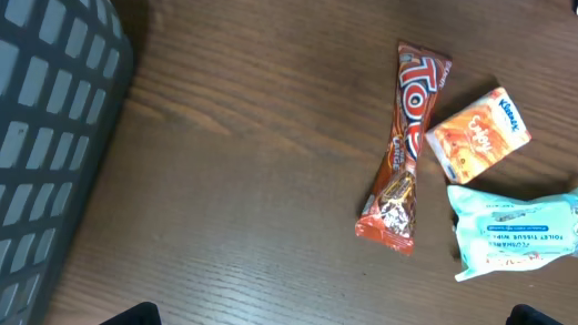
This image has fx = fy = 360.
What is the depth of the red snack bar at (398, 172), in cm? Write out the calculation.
Real size: about 16.8 cm
Opposite edges: (382, 242), (428, 51)
Apparent size = sqrt((428 - 382)^2 + (242 - 51)^2) = 196 px
Distance from the camera = focal length * real size / apparent size = 360 * 16.8 / 196 = 30.9 cm
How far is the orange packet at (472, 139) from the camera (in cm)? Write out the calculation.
Real size: about 7.5 cm
Opposite edges: (439, 161), (517, 112)
Apparent size = sqrt((517 - 439)^2 + (161 - 112)^2) = 92 px
Distance from the camera = focal length * real size / apparent size = 360 * 7.5 / 92 = 29.3 cm
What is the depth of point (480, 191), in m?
0.328
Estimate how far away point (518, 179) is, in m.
0.330
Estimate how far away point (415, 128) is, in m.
0.295
